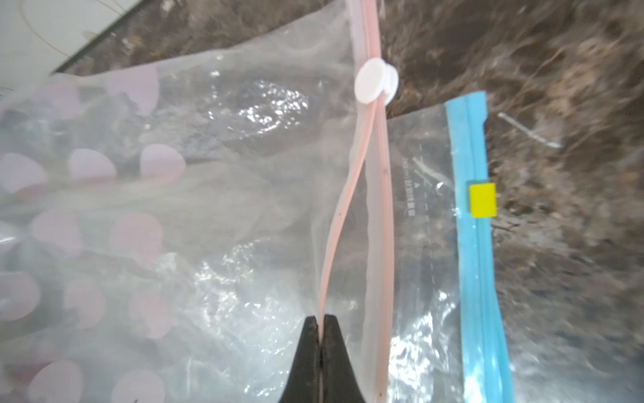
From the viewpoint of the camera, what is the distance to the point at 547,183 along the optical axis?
10.0 centimetres

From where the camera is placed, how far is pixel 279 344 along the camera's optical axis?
14.4 centimetres

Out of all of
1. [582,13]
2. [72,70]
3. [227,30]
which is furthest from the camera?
[72,70]

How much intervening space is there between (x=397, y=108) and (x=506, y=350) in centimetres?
12.0

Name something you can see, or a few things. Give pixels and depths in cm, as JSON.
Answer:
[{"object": "blue zipper", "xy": [470, 146], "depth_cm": 11.0}]

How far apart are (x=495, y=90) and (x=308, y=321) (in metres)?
0.130

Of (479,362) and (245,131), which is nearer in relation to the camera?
(479,362)

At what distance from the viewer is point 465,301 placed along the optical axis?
0.110 m

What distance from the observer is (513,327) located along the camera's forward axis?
0.342 feet

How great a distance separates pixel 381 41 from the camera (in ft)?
0.410

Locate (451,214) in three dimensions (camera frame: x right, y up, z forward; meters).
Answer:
(0.066, -0.006, 0.113)

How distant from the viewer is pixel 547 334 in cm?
10.0

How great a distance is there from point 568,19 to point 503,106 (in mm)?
40

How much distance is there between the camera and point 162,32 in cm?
18.6

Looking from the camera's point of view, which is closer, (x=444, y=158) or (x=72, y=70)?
(x=444, y=158)

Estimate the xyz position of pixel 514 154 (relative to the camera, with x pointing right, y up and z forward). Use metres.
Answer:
(0.090, 0.020, 0.105)

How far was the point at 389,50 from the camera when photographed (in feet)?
0.406
